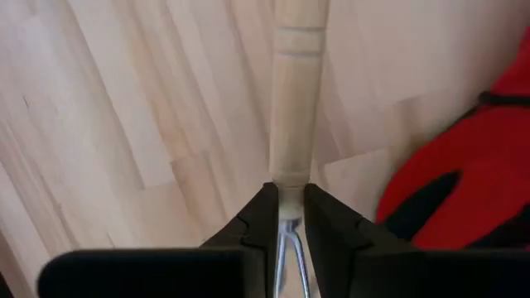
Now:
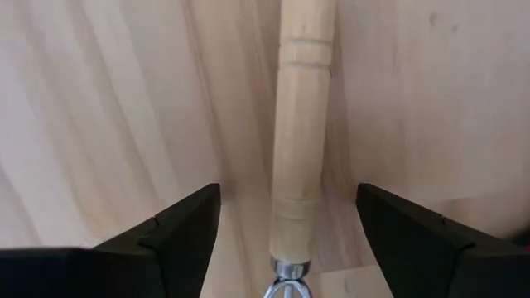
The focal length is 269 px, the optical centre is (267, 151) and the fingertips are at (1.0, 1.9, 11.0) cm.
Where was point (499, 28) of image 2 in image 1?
out of view
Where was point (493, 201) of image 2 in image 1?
[434, 96]
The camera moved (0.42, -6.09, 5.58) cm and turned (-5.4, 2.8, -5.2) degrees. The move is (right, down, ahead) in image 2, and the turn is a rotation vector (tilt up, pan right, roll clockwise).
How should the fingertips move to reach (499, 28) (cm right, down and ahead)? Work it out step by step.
Match in image 1: out of view, so can't triangulate
Depth by eye ≈ 9.2 cm
Right of the camera ≈ 8.1 cm
Down from the camera ≈ -4.3 cm
From the fingertips = (right, down, depth) - fingertips = (8.1, -4.3, 9.2) - (1.0, 1.9, 11.0) = (7.1, -6.2, -1.8) cm
Would closing now pinch that exact spot? no
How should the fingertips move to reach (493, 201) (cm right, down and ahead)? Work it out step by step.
Match in image 1: (434, 96)
Lens distortion: small
Without the rotation = (434, 96) rotated by (5.4, -2.8, 5.2) degrees = (425, 86)
Parallax in y = 86 - 201 = -115 px
Pixels from centre = 86 - 151 = -65 px
Depth = (focal length × move down - pixels from centre × move ahead) / parallax = (269 × (-6.09) - (-65) × 5.58) / (-115) = (-1638.21 - (-362.7)) / (-115) = -1275.51 / (-115) = 11.1 cm
Right of the camera ≈ 9.5 cm
Down from the camera ≈ 2.1 cm
From the fingertips = (right, down, depth) - fingertips = (9.5, 2.1, 11.1) - (1.0, 1.9, 11.0) = (8.5, 0.2, 0.1) cm
Would closing now pinch that exact spot? no
